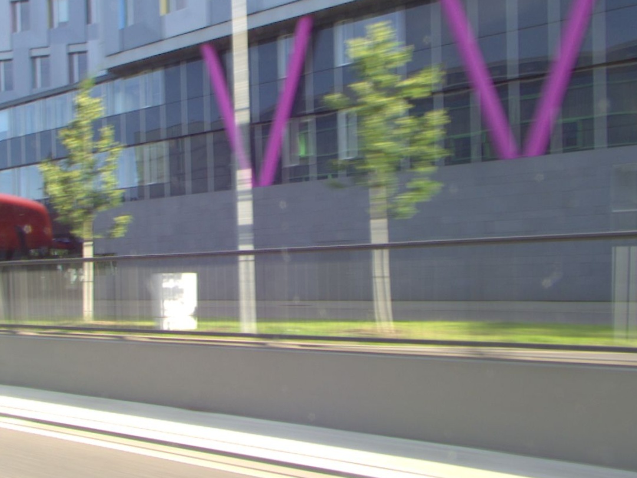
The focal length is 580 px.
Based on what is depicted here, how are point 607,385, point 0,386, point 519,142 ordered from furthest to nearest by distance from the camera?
1. point 519,142
2. point 0,386
3. point 607,385

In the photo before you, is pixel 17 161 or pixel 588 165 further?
pixel 17 161

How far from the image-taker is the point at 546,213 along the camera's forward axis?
21.4m

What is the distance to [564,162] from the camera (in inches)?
838

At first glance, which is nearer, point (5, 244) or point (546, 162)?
point (546, 162)

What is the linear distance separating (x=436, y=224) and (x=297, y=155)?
718 centimetres

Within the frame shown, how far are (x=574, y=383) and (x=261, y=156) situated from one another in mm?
23284

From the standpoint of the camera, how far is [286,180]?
26.6 metres

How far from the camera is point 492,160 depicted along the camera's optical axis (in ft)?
76.4

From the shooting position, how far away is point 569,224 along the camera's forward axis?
69.4 feet

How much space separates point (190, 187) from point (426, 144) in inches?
688

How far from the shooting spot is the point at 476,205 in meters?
22.3

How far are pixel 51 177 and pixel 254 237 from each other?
11466 mm

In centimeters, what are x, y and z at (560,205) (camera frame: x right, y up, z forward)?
(810, 104, 2125)

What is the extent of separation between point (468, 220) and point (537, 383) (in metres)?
18.0

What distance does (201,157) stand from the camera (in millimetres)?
28542

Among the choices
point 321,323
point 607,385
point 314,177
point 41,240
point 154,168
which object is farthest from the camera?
point 41,240

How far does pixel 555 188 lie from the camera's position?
21.4 metres

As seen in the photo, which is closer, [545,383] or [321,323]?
[545,383]

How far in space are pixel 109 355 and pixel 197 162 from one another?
22645 mm

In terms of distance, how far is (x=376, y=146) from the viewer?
42.8 ft

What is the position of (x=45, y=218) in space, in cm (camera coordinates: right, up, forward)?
(-1461, 108, 2943)

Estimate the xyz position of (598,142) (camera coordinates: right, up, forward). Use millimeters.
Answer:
(9616, 3175, 22090)
